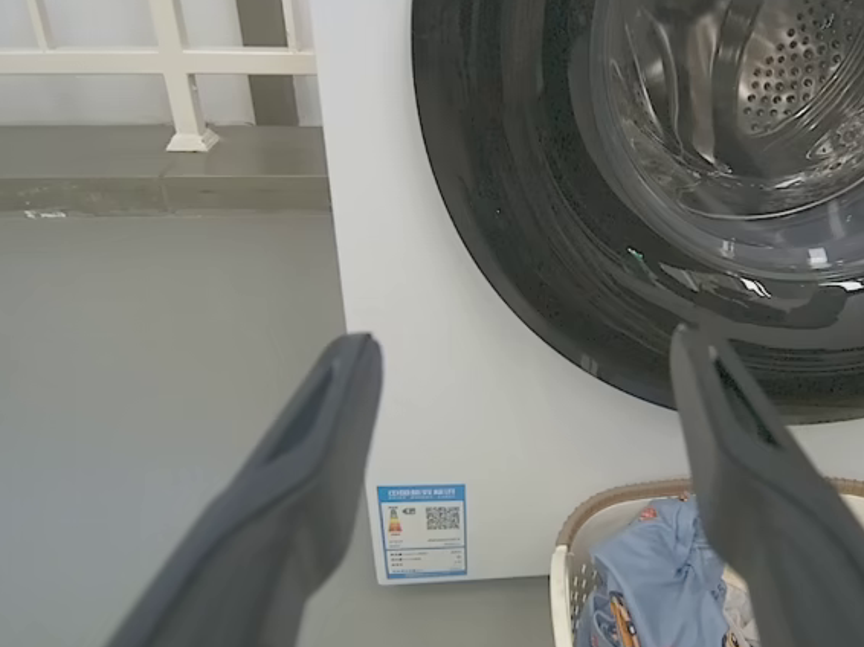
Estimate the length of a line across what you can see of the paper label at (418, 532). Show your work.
Real size ≈ 6.1 cm
Endpoints: (381, 533), (464, 531)
Apparent size = √((464 - 381)² + (533 - 531)²) = 83 px
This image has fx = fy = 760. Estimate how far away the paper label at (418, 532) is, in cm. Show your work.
Depth = focal length · real size / apparent size = 760 · 6.1 / 83 = 55.9 cm
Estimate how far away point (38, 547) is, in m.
0.63
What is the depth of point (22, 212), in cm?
112.6
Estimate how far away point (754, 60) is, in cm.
48.1
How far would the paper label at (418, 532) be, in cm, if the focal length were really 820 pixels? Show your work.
Depth = focal length · real size / apparent size = 820 · 6.1 / 83 = 60.3 cm
